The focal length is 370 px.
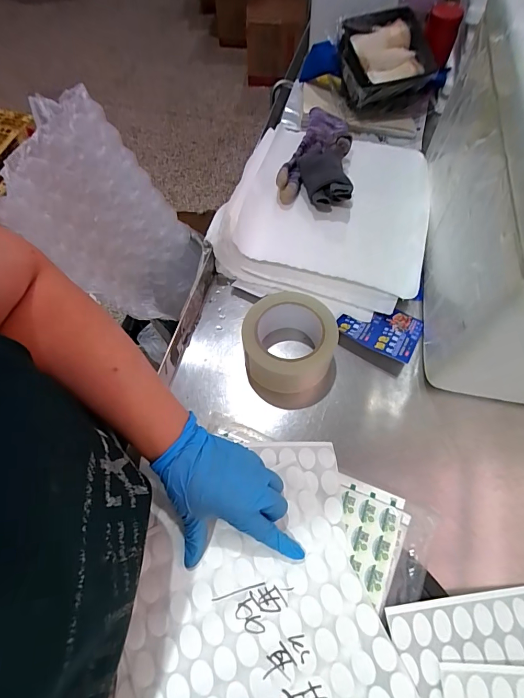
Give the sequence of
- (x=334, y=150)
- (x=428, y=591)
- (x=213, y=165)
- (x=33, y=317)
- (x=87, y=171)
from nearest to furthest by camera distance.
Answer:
1. (x=33, y=317)
2. (x=428, y=591)
3. (x=87, y=171)
4. (x=334, y=150)
5. (x=213, y=165)

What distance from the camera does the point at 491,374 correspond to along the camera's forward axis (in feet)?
1.318

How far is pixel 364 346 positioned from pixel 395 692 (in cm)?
33.7

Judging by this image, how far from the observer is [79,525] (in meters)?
0.212

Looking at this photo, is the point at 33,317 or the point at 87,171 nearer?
the point at 33,317

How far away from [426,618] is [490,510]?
0.454 feet

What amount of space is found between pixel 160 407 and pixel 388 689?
30.2 cm

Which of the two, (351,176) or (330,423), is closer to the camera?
(330,423)

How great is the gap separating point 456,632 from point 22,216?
562mm

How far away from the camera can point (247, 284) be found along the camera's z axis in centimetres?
53.4

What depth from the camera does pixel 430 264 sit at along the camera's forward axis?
509 mm

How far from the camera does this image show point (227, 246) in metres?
0.503

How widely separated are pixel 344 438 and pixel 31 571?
0.336 m

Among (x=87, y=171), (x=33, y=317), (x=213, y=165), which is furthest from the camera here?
(x=213, y=165)

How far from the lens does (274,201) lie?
20.82 inches

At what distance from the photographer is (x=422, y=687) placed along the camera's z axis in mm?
315

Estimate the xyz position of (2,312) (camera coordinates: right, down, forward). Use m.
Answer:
(-0.194, -0.027, 0.279)

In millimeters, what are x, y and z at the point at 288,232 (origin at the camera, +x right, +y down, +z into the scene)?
(36, -161, 515)

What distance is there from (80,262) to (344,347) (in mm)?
342

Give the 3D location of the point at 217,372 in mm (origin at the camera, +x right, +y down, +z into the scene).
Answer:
(-57, 31, 483)

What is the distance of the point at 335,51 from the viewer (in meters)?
0.589

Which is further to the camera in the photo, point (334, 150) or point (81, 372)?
point (334, 150)

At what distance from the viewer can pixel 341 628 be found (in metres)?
0.327
